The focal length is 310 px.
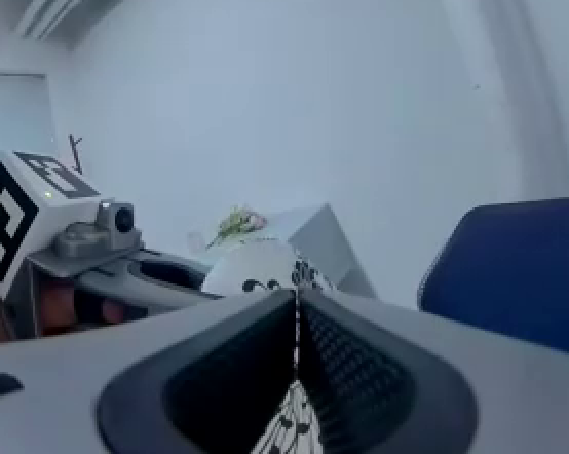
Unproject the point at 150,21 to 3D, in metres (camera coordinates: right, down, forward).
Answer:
(-0.962, -1.382, 1.745)

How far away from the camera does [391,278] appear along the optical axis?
1.577 metres

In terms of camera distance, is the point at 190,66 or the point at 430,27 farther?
the point at 190,66

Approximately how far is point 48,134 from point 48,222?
2.972 m

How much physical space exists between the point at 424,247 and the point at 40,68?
10.914 ft

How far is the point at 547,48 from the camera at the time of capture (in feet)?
2.054

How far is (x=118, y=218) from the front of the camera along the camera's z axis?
0.207 metres

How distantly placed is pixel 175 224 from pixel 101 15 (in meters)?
1.876

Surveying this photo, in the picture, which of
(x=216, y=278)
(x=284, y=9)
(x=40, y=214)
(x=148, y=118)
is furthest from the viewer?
(x=148, y=118)

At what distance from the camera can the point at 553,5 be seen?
18.79 inches

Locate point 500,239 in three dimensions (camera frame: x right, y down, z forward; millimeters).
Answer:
(433, 44, 563)

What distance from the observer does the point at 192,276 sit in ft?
0.721

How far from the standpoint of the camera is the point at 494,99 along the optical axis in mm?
686

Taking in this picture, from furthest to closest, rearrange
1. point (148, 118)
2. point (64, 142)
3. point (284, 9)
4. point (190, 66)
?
point (64, 142), point (148, 118), point (190, 66), point (284, 9)

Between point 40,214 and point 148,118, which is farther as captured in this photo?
point 148,118

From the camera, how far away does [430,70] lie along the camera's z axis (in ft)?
3.765

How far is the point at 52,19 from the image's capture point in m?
1.881

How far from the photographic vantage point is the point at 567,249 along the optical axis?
45.5 cm

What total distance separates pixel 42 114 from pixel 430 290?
3109 mm

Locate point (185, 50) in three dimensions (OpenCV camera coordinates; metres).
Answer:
(-0.637, -1.080, 1.679)

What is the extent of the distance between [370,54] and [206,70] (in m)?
0.990

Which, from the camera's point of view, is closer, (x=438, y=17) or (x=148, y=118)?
(x=438, y=17)

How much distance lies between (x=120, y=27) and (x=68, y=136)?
3.530ft
